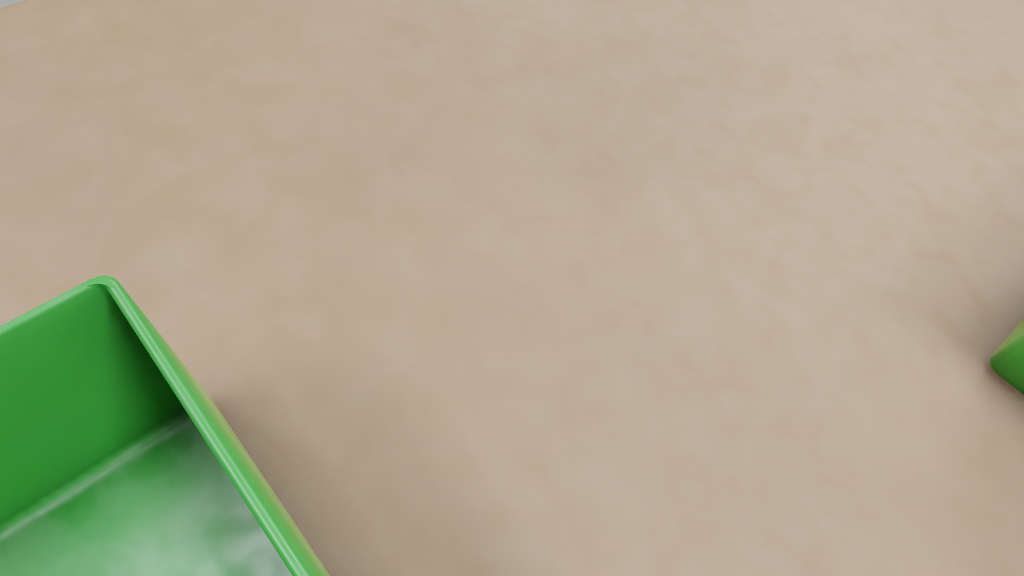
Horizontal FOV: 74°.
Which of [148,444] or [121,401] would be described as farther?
[148,444]

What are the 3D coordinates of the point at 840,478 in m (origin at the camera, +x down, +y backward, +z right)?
(0.132, -0.475, 0.228)

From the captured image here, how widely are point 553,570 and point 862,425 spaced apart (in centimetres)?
25.1

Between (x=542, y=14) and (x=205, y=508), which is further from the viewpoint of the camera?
(x=542, y=14)

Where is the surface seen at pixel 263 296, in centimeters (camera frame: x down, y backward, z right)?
(0.6, -52.0, -18.9)

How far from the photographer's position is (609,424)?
0.484 metres

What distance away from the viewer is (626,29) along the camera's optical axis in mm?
716

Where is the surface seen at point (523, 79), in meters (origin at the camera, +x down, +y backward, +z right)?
(-0.203, -0.666, 0.011)

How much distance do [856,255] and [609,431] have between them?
0.904 feet

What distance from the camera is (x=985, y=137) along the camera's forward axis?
0.666m

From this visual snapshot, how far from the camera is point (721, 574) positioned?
0.436 m

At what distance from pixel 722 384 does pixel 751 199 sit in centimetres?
18.7

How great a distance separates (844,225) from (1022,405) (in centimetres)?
19.0

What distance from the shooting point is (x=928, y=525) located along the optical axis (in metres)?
0.462

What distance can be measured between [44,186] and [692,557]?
1.885 ft

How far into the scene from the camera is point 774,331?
0.534m

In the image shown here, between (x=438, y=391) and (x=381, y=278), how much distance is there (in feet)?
0.349

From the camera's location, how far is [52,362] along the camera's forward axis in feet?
1.153

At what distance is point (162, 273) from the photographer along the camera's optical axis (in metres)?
0.524

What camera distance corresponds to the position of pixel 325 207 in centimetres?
56.8

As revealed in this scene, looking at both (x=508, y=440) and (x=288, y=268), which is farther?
(x=288, y=268)

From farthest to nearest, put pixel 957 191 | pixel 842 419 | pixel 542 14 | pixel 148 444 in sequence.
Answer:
pixel 542 14, pixel 957 191, pixel 842 419, pixel 148 444

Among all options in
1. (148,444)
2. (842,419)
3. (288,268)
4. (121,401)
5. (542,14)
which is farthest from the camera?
(542,14)
